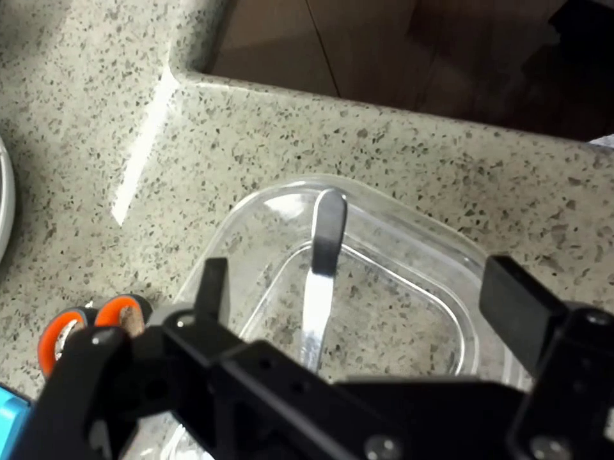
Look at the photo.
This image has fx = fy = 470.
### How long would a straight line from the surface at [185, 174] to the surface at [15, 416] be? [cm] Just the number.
16.9

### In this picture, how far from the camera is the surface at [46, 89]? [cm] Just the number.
31.2

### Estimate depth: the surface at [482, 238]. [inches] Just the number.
9.1

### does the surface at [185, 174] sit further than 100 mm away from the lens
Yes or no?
yes

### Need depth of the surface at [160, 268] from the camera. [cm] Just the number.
26.5

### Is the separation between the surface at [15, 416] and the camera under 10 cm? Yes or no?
no

